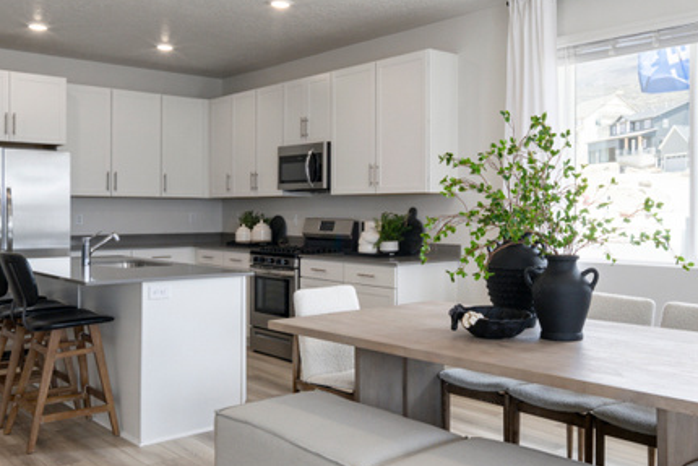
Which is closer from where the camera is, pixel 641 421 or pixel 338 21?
pixel 641 421

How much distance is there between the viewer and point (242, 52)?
6747 millimetres

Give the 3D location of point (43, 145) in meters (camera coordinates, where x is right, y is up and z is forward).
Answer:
(-2.53, 0.75, 6.68)

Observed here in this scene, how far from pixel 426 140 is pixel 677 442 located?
336 centimetres

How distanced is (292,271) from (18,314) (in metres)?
2.15

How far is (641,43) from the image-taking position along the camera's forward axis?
4111 millimetres

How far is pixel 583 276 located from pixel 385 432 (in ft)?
2.76

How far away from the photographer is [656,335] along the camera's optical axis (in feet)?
8.39

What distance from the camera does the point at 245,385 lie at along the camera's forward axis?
4473mm

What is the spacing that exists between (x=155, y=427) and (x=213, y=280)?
31.7 inches

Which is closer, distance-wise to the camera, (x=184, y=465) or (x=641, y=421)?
(x=641, y=421)

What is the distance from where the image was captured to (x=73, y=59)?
716cm

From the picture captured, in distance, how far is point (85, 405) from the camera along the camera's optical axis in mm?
4370

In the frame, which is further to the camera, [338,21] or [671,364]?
[338,21]

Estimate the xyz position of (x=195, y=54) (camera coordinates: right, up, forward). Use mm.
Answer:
(-1331, 1606, 6876)

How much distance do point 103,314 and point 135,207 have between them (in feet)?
11.2

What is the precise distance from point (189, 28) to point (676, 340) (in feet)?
14.9

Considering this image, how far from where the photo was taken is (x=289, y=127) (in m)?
6.57

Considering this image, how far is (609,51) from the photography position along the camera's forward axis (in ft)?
14.0

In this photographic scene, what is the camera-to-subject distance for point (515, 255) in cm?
257

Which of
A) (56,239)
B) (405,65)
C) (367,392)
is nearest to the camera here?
(367,392)

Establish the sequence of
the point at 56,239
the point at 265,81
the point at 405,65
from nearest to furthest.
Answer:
the point at 405,65 < the point at 56,239 < the point at 265,81

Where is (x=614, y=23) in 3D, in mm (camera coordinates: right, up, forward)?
(1580, 1241, 4235)
